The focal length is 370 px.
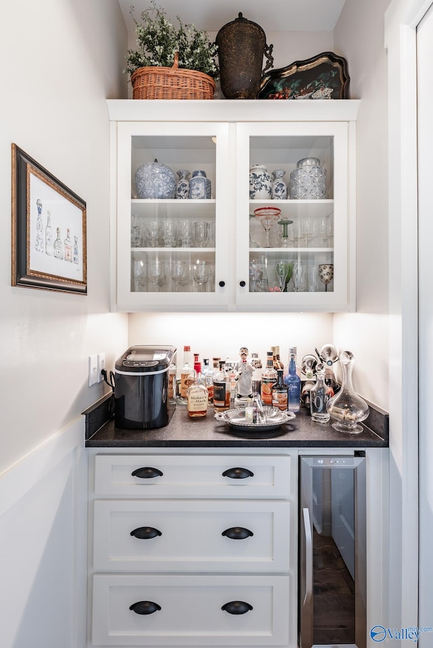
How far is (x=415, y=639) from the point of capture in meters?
1.23

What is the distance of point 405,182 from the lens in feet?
4.14

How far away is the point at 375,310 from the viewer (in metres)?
1.48

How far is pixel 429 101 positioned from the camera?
118 cm

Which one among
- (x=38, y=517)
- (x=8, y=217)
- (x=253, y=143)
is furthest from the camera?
(x=253, y=143)

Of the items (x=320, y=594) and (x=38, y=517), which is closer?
(x=38, y=517)

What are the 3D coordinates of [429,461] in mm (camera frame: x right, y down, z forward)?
(677, 439, 1191)

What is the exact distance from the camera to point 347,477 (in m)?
1.37

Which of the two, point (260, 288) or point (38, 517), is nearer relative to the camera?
point (38, 517)

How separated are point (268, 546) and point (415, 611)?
0.51m

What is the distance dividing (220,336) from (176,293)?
44cm

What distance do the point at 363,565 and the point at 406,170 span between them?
1.39m

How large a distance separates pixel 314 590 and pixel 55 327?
1.28 meters

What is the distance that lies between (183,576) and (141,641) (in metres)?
0.28

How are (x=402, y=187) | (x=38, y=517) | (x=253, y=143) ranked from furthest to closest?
1. (x=253, y=143)
2. (x=402, y=187)
3. (x=38, y=517)

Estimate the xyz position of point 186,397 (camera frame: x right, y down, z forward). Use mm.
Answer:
(-151, 369, 1873)

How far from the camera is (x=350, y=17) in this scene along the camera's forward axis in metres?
1.73

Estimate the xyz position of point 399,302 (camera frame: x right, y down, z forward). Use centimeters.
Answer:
(62, -7, 127)

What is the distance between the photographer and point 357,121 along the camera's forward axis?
1.66 meters

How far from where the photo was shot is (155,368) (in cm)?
149

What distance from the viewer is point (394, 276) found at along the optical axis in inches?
51.3

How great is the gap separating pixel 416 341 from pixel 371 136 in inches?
33.5

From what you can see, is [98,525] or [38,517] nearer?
[38,517]
